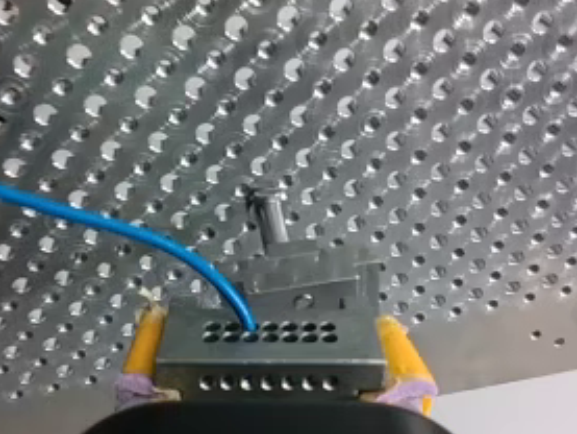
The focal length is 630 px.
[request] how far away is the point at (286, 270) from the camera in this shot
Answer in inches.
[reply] 7
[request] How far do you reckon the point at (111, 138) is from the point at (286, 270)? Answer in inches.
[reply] 5
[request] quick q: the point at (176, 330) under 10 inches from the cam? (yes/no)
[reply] yes
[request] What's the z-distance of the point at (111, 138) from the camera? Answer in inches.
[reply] 10
